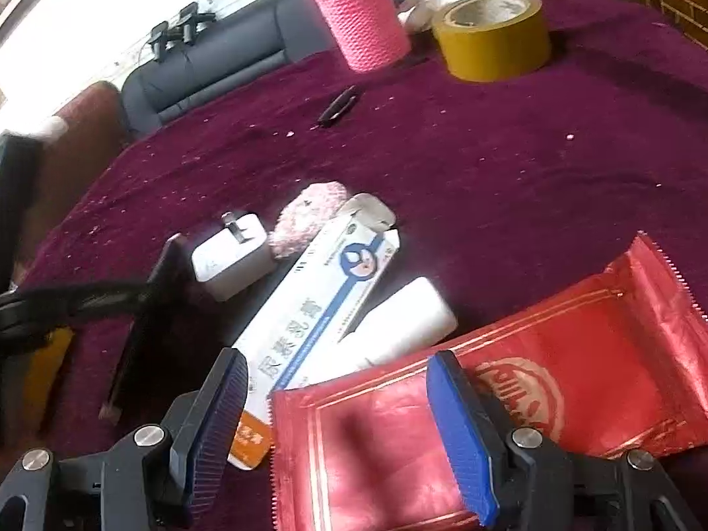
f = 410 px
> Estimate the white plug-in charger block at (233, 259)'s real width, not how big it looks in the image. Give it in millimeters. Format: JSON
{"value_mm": 53}
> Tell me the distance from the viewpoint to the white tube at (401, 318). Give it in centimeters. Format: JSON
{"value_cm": 15.4}
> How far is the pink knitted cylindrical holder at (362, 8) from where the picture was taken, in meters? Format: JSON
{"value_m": 0.373}
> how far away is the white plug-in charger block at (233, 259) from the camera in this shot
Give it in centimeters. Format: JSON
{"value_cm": 23.4}
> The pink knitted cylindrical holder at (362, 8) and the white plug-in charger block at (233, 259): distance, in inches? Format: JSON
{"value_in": 12.1}
